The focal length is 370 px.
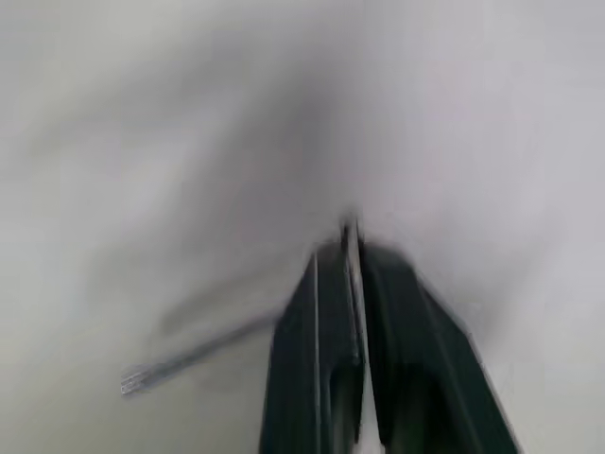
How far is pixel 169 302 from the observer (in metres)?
0.101

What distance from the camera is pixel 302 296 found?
2.74 inches

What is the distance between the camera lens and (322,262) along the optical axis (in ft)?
0.251

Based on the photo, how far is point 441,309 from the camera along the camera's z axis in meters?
0.067

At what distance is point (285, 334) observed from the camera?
0.064m

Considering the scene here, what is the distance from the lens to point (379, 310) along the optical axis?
0.067m

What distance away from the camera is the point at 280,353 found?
0.061 meters

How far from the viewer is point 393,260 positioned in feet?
0.246

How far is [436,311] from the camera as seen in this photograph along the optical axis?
0.066m
